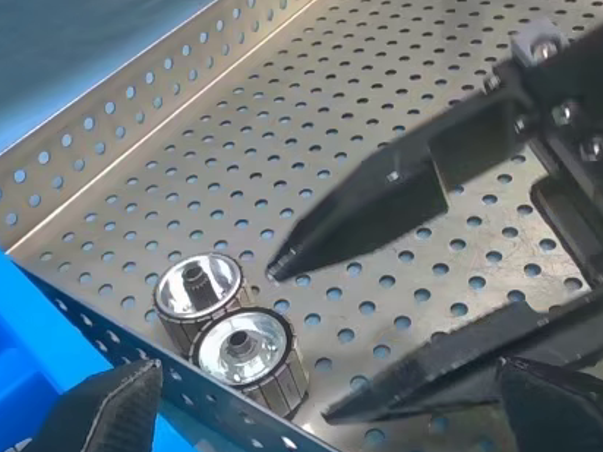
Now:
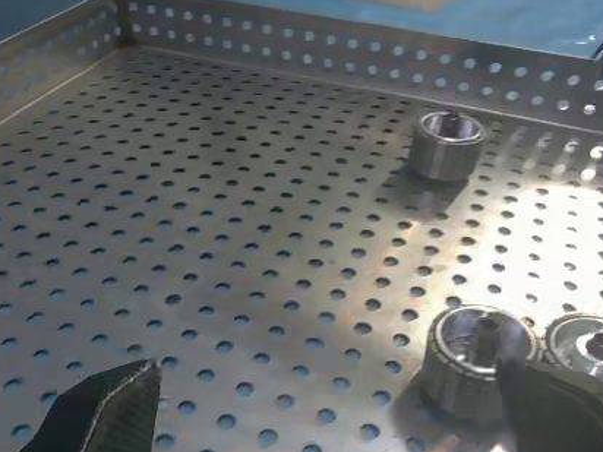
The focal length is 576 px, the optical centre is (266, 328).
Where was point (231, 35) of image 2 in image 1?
out of view
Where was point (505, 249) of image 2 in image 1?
out of view
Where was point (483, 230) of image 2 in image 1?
out of view
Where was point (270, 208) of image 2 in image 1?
hidden
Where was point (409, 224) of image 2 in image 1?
out of view
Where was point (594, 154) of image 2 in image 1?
out of view
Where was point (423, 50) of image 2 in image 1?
out of view
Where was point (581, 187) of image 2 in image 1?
out of view
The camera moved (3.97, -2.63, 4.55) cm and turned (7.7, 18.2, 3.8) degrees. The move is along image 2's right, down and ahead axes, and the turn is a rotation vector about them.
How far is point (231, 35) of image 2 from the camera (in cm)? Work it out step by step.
Match in image 1: out of view, so can't triangulate
Depth by eye ≈ 38.3 cm
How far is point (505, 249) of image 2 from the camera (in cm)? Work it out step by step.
Match in image 1: out of view, so can't triangulate
Depth by eye ≈ 25.6 cm
